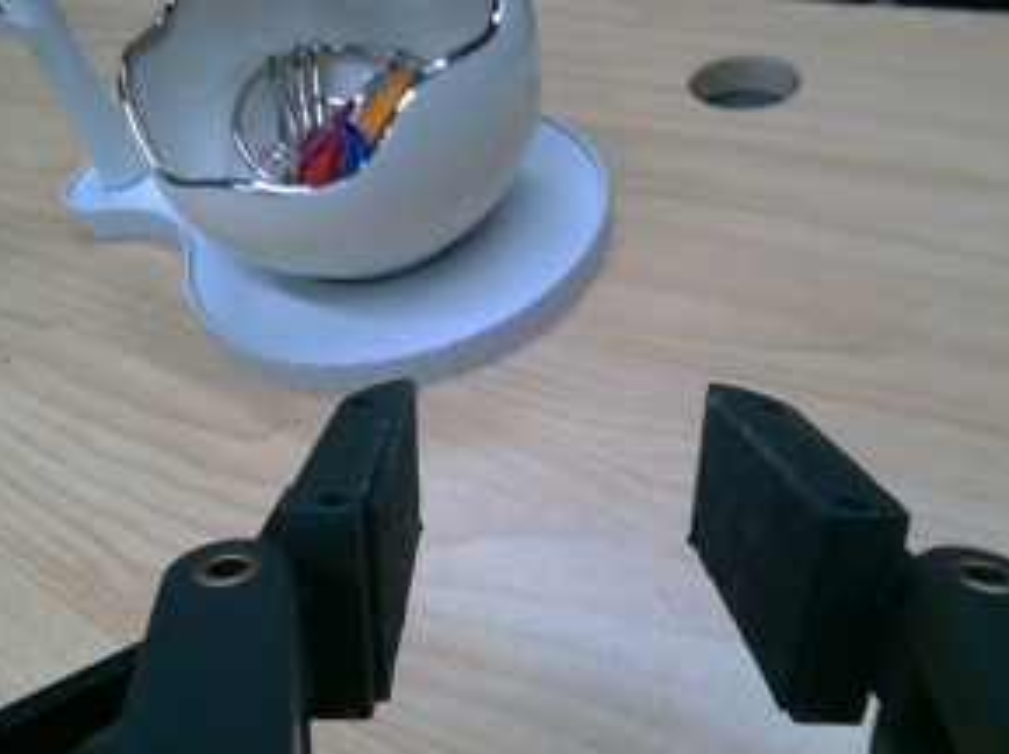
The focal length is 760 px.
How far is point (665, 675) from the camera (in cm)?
18.4
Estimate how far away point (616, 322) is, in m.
0.261
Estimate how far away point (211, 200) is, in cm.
22.5
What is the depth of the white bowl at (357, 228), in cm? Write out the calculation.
Actual size ≈ 12.2 cm
Edges: (141, 139), (525, 139)
Size in pixels = 525 − 141 = 384 px
Distance = focal length × actual size / size in pixels = 760 × 12.2 / 384 = 24.1 cm
